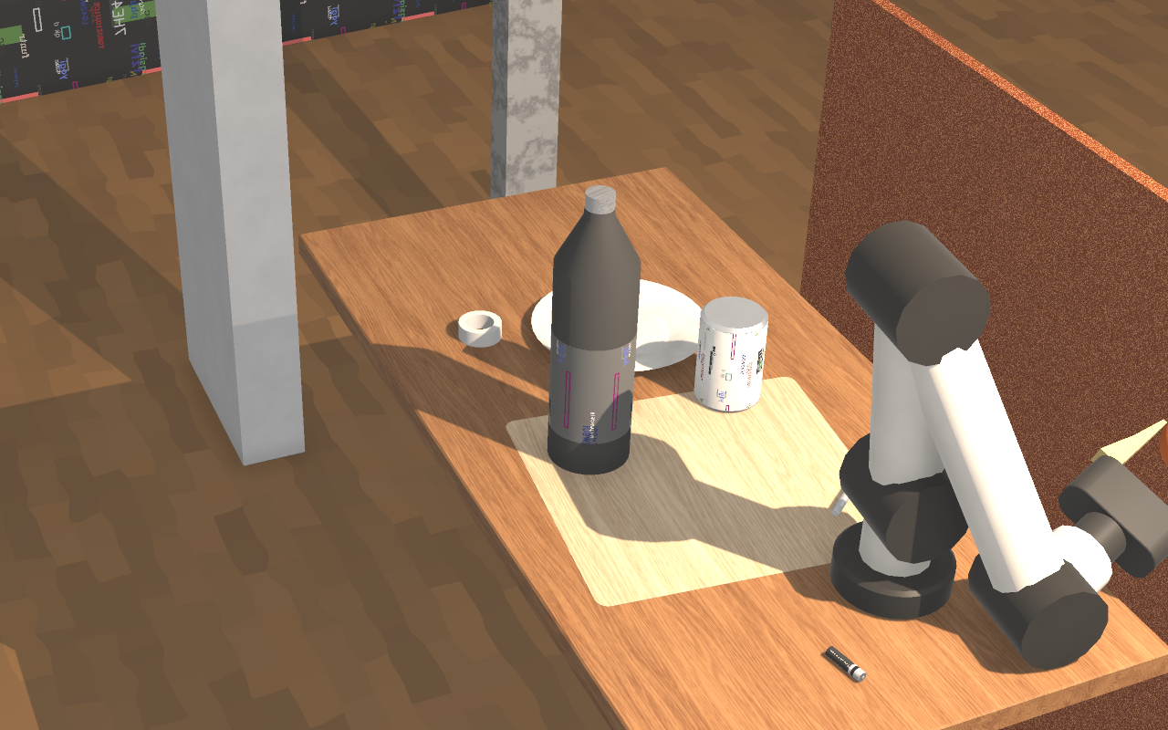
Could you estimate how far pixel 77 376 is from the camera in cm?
337.7

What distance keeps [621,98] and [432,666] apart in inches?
79.41

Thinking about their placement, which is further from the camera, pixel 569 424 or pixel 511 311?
pixel 511 311

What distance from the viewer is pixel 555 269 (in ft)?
6.060

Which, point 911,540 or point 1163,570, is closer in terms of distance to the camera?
point 911,540

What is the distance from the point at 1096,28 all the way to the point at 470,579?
9.108 feet

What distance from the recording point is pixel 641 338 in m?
2.167

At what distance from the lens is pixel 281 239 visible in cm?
296.4

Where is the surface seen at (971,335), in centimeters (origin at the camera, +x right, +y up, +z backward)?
(33.6, 2.6, -161.3)

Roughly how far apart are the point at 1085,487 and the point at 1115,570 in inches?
18.83

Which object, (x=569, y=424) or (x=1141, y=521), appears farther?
(x=569, y=424)

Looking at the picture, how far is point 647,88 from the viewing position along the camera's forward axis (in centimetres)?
449.5

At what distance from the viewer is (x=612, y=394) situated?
6.231ft

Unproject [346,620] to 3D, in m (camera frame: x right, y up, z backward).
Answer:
(-0.365, -0.391, -2.854)

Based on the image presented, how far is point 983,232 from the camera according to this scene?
232.6 centimetres

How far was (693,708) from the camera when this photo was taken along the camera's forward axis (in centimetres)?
166.5

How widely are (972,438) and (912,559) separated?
0.158 meters
